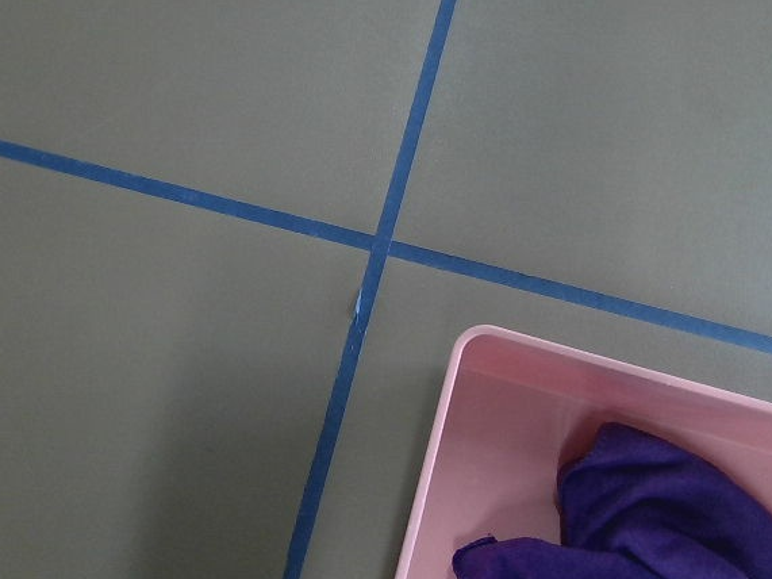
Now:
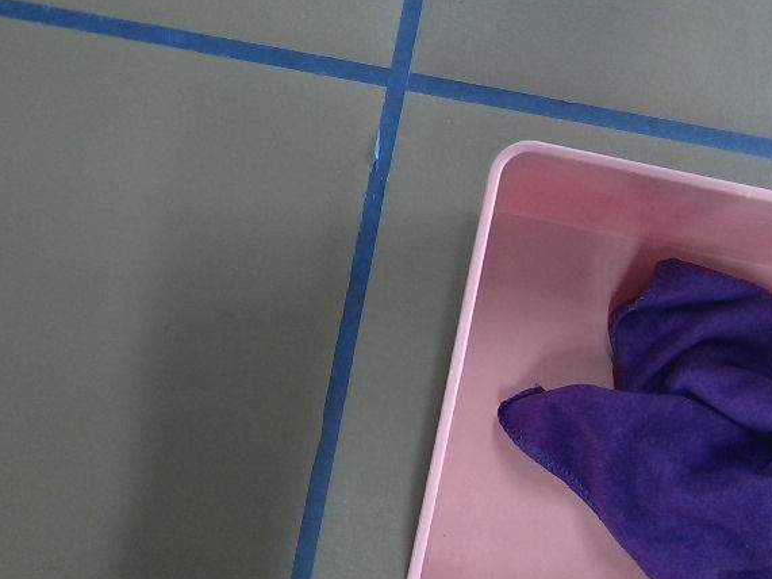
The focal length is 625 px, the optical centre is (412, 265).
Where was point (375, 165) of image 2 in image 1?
[355, 320]
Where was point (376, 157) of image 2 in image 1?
[357, 312]
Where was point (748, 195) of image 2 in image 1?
[668, 385]
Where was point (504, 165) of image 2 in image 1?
[466, 343]
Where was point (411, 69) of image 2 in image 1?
[393, 238]
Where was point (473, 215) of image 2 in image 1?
[440, 370]
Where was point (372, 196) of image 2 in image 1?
[350, 347]
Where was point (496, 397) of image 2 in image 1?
[452, 544]
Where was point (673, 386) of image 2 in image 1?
[613, 543]
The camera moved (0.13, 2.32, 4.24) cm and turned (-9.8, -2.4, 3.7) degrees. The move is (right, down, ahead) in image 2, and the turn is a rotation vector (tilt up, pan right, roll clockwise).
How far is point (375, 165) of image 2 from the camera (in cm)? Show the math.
Same point in image 1: (355, 320)
Lens distortion: small
Without the rotation = (355, 320) rotated by (9.8, 2.4, -3.7) degrees = (382, 216)
Parallax in y = 216 - 165 = 51 px
Pixels from centre = 216 - 265 = -49 px
Depth = (focal length × move down - pixels from centre × move ahead) / parallax = (625 × 2.32 - (-49) × 4.24) / 51 = (1450 - (-207.76)) / 51 = 1657.76 / 51 = 32.5 cm
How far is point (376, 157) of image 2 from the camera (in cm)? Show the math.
Same point in image 1: (357, 312)
Lens distortion: small
Without the rotation = (357, 312) rotated by (9.8, 2.4, -3.7) degrees = (383, 208)
Parallax in y = 208 - 157 = 51 px
Pixels from centre = 208 - 265 = -57 px
Depth = (focal length × move down - pixels from centre × move ahead) / parallax = (625 × 2.32 - (-57) × 4.24) / 51 = (1450 - (-241.68)) / 51 = 1691.68 / 51 = 33.2 cm
